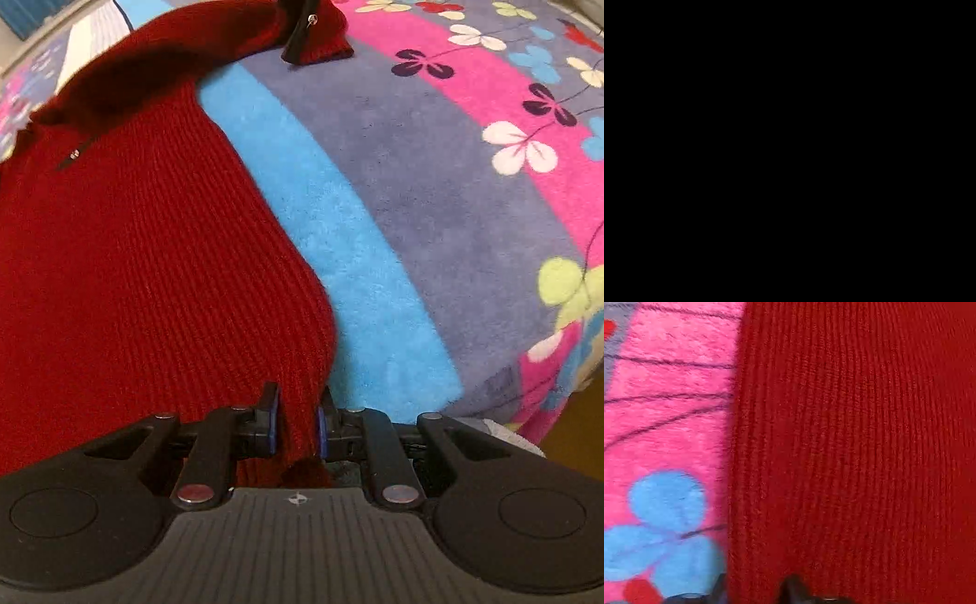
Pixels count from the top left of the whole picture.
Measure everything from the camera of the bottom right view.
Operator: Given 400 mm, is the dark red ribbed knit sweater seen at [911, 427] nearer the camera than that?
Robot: Yes
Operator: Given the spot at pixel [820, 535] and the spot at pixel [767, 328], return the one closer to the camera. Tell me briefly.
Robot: It's the spot at pixel [820, 535].
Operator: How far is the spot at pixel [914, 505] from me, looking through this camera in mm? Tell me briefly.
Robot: Close to 193 mm.
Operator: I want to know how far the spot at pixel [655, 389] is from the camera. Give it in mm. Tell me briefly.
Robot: 177 mm from the camera.
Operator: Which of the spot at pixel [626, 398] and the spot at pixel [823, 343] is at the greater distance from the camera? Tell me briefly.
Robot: That's the spot at pixel [823, 343].
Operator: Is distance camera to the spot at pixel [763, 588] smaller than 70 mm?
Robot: No
